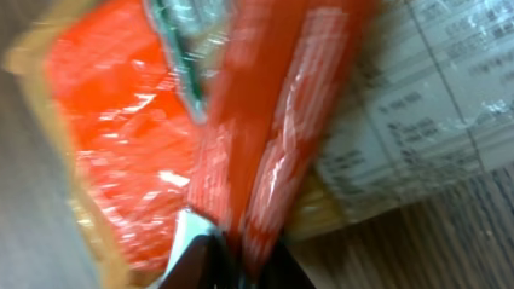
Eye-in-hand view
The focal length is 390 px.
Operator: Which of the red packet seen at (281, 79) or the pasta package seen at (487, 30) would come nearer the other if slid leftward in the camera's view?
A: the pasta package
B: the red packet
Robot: A
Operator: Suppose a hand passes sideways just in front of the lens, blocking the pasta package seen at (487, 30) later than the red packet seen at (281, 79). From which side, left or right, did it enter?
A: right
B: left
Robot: B
